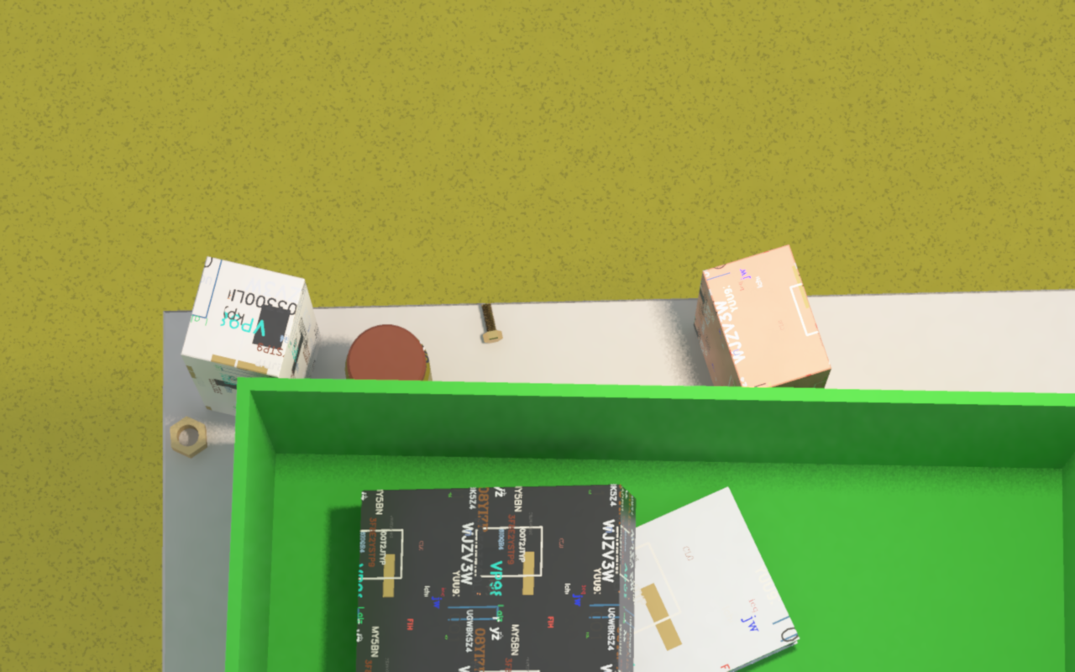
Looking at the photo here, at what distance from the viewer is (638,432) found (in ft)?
7.802

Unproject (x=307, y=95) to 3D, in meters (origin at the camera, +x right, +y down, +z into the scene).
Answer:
(-0.243, -0.255, 3.541)

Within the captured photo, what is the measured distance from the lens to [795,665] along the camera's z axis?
244.2cm

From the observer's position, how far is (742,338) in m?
2.335

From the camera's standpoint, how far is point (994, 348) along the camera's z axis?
250.0 centimetres

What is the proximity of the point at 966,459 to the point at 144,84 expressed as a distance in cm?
136.3

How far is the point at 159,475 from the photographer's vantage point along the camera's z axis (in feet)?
11.307

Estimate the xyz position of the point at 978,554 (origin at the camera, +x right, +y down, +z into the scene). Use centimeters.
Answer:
(32.5, 16.1, 246.0)

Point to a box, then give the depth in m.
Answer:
(248, 331), 2.318 m

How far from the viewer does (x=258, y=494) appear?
2.346m

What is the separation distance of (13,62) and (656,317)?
1.258m

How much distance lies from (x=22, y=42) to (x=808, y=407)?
1.509 metres

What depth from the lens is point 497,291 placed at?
11.450ft

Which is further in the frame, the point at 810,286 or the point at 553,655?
the point at 810,286

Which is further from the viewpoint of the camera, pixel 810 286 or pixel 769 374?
pixel 810 286

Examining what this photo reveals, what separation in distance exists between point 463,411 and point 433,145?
1.234m

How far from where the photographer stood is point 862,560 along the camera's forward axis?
2460mm
